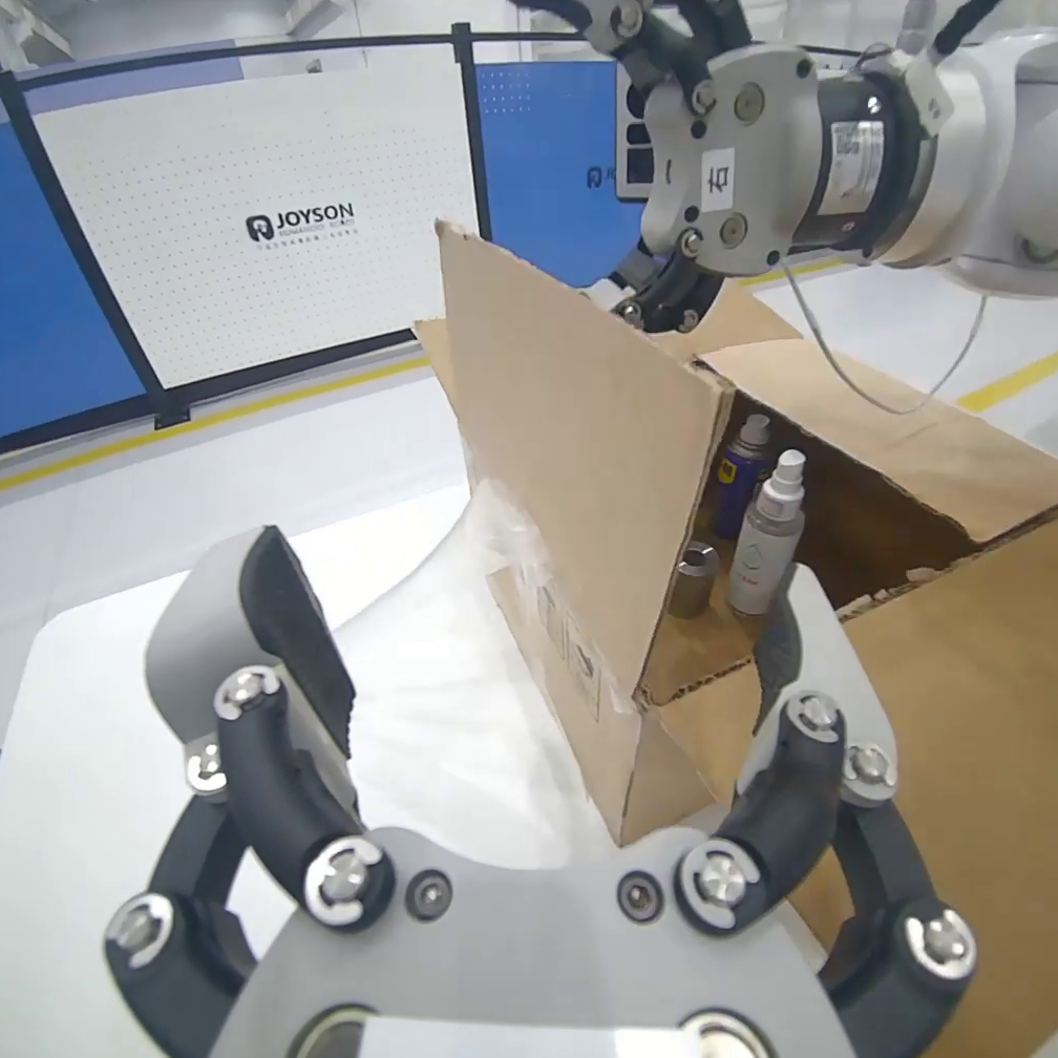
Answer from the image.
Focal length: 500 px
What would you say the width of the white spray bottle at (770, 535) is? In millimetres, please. 38 mm
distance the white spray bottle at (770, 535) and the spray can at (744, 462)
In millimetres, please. 88 mm
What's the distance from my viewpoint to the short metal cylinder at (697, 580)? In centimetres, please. 37.2 cm
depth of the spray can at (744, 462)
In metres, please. 0.403 m
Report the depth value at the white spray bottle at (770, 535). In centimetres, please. 34.0 cm
